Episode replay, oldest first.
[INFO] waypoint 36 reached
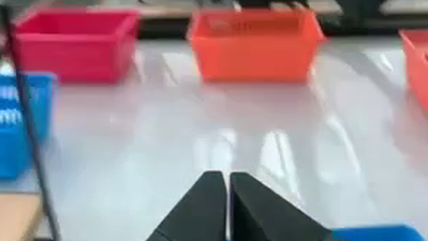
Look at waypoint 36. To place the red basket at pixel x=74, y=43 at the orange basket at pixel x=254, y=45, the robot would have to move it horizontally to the right in the image.
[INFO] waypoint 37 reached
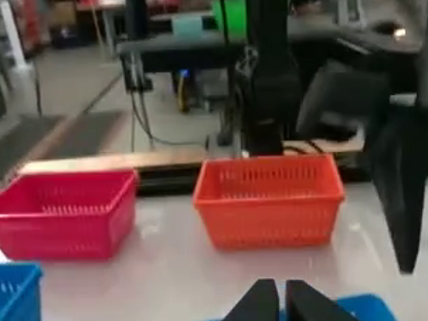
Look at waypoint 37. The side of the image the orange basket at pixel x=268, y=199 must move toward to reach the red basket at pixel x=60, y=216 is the left.
